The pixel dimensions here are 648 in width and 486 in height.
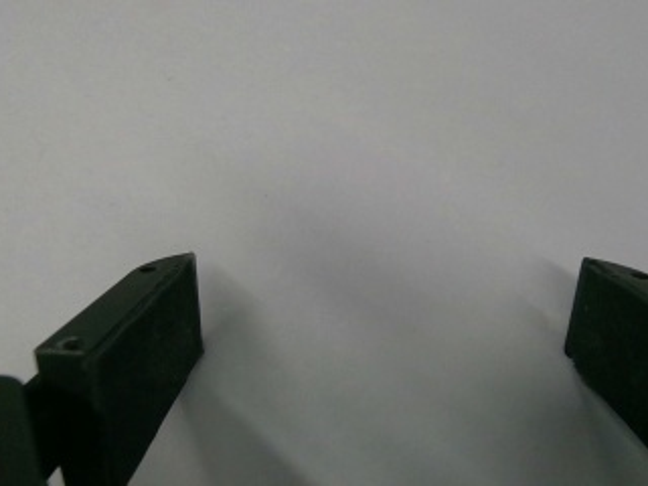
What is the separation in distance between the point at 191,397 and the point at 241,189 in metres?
0.054

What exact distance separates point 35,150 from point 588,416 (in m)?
0.158

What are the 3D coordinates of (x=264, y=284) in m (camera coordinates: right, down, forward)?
(-0.014, 0.010, 0.107)

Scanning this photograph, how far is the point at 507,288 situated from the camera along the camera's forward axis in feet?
0.343

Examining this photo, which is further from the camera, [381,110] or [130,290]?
[381,110]

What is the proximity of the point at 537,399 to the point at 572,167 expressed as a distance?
6.6 cm

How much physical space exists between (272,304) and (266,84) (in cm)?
7.4

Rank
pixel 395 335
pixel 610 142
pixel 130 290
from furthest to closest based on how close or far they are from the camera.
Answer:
pixel 610 142, pixel 395 335, pixel 130 290

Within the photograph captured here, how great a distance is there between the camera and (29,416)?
2.09 inches

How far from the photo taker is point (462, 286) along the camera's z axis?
10.5 centimetres

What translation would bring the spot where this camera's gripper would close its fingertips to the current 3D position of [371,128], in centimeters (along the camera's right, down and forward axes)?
(0.1, -4.0, 1.7)

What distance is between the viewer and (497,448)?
8.9 cm

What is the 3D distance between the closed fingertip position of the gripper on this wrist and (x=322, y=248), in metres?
0.014

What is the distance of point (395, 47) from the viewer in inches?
5.74

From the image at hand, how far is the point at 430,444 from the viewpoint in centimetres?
8.9

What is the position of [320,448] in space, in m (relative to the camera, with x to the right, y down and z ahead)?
(-0.001, 0.042, 0.090)

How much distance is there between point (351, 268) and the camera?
108mm

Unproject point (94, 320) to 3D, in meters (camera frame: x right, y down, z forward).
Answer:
(-0.032, 0.011, 0.063)

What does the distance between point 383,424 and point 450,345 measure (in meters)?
0.023

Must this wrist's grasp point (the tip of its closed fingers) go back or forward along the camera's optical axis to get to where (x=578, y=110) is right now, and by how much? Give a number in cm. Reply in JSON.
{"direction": "forward", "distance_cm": 1.9}

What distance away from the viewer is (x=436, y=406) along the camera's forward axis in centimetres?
9.3

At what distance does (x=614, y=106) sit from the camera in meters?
0.131

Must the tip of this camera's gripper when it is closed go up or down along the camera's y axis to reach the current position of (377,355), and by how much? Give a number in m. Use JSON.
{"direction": "down", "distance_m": 0.019}

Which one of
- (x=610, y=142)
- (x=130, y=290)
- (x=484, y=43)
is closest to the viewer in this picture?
(x=130, y=290)

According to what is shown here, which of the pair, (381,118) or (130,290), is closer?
(130,290)

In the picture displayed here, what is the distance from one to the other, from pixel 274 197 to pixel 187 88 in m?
0.051
